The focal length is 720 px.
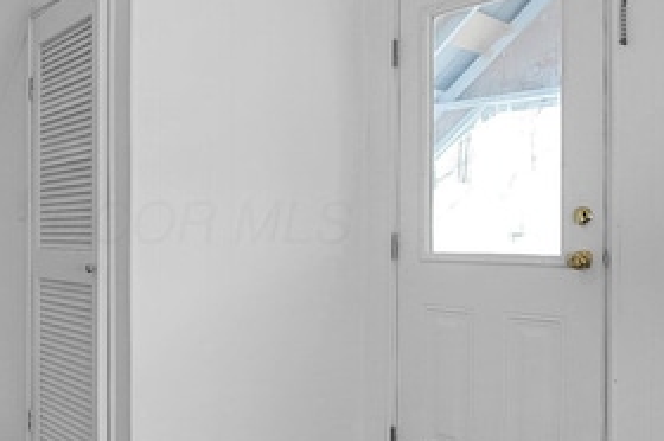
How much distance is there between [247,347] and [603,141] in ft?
4.24

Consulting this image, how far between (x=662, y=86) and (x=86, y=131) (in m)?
1.73

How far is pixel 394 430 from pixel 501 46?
1.45 metres

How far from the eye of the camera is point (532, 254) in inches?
98.6

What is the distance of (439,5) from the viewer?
2710mm

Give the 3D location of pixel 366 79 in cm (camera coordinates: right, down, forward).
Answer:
(12, -56, 292)

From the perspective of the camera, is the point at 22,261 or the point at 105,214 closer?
the point at 105,214

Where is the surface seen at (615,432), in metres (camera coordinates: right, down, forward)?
(0.81, 0.63, 2.32)

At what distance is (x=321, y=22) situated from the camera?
2.74m

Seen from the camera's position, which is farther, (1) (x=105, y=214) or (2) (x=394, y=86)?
(2) (x=394, y=86)

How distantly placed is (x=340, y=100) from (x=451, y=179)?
52cm

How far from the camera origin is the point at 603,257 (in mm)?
2360

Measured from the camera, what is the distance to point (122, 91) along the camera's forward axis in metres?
2.12

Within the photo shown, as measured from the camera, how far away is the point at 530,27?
8.24ft

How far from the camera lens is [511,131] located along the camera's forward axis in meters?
2.55

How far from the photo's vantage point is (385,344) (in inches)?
112

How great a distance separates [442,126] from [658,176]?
737 millimetres

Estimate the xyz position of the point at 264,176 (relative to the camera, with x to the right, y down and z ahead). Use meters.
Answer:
(-0.25, -0.15, 2.52)

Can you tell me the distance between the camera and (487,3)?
8.54 ft

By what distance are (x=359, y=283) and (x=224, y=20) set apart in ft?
3.78

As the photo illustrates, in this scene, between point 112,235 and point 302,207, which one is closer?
point 112,235
